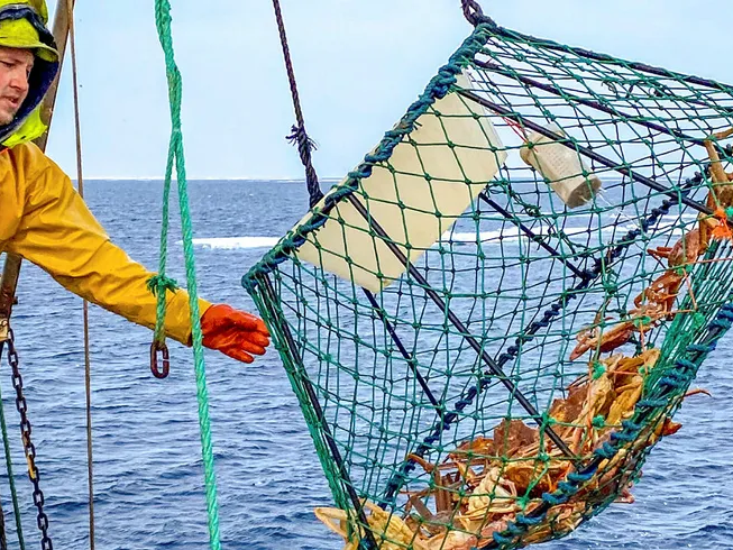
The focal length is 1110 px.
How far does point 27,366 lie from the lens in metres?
25.6

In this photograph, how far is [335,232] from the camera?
3.30 metres

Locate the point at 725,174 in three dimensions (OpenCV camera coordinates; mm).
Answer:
(1025, -287, 3185)

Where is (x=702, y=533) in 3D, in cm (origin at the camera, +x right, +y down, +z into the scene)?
(413, 319, 1373)

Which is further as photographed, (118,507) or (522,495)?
(118,507)

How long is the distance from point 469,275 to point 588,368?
31.2 metres

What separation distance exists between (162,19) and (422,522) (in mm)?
1521

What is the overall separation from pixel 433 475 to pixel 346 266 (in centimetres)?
69

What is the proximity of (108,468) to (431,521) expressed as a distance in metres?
14.2

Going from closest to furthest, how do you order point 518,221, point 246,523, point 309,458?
point 518,221, point 246,523, point 309,458

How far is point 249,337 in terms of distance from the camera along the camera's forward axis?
3364 millimetres

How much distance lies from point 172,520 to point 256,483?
2.23m

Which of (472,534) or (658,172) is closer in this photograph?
(472,534)

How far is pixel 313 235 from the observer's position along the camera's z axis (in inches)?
121

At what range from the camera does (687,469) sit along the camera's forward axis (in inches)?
666

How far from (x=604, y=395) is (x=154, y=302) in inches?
53.4

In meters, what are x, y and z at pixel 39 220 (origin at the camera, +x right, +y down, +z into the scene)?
(-0.99, -0.17, 3.34)

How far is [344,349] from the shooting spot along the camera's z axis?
19949 millimetres

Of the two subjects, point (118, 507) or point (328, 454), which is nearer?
point (328, 454)

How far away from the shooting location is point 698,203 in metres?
3.10

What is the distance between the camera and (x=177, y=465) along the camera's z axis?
1686 cm

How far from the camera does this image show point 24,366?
84.2 ft

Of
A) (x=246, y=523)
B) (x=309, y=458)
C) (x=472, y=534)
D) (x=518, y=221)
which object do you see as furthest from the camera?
(x=309, y=458)
